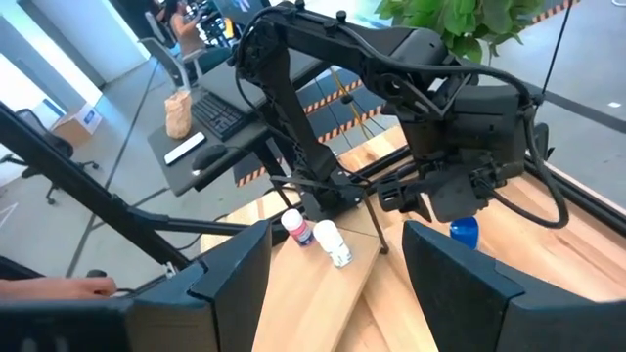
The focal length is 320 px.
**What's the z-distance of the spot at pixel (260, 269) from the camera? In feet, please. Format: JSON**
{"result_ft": 0.3}

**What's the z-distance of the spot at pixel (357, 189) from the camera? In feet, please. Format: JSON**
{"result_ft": 2.4}

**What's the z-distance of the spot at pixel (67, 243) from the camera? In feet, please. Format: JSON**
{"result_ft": 9.4}

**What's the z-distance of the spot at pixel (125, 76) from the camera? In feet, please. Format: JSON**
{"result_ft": 19.0}

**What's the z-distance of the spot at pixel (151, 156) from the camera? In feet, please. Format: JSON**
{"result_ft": 11.4}

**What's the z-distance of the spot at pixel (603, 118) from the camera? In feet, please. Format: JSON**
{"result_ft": 5.5}

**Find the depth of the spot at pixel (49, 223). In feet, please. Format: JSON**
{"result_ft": 11.0}

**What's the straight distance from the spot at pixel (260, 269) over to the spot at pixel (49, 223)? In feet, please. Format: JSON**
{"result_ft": 14.1}

